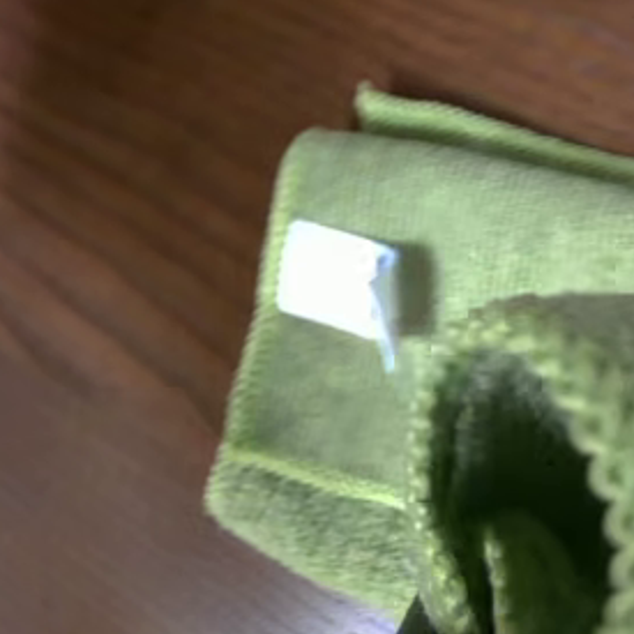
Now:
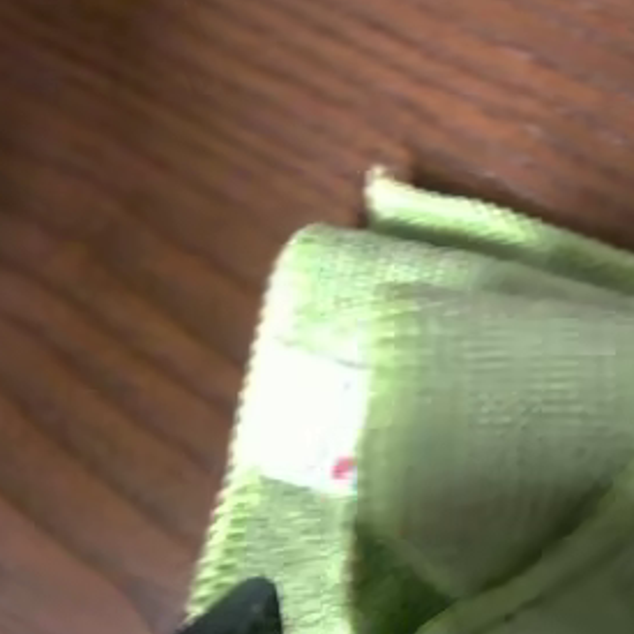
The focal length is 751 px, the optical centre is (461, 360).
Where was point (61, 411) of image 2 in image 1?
[150, 275]
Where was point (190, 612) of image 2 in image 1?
[229, 413]
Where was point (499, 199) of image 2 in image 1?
[455, 103]
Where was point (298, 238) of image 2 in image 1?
[300, 138]
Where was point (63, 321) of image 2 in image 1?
[150, 210]
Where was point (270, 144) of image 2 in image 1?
[292, 71]
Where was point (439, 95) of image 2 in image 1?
[412, 27]
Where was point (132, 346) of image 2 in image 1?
[198, 226]
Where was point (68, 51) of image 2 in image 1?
[150, 11]
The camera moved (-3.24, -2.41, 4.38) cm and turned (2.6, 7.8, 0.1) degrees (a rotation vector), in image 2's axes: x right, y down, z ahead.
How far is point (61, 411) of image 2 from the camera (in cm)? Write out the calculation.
In image 1: (150, 275)
Lens distortion: small
Corrected for the turn = (150, 275) rotated by (-2.6, -7.8, -0.1) degrees = (24, 305)
Shift in y = 305 - 411 = -106 px
Pixels from centre = 305 - 360 = -55 px
Depth = (focal length · move down - pixels from centre · move ahead) / shift = (751 · (-2.41) - (-55) · 4.38) / (-106) = (-1809.91 - (-240.9)) / (-106) = -1569.01 / (-106) = 14.8 cm
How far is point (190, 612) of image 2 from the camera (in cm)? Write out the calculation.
In image 1: (229, 413)
Lens distortion: small
Corrected for the turn = (229, 413) rotated by (-2.6, -7.8, -0.1) degrees = (110, 452)
Shift in y = 452 - 612 = -160 px
Pixels from centre = 452 - 360 = 92 px
Depth = (focal length · move down - pixels from centre · move ahead) / shift = (751 · (-2.41) - 92 · 4.38) / (-160) = (-1809.91 - 402.96) / (-160) = -2212.87 / (-160) = 13.8 cm
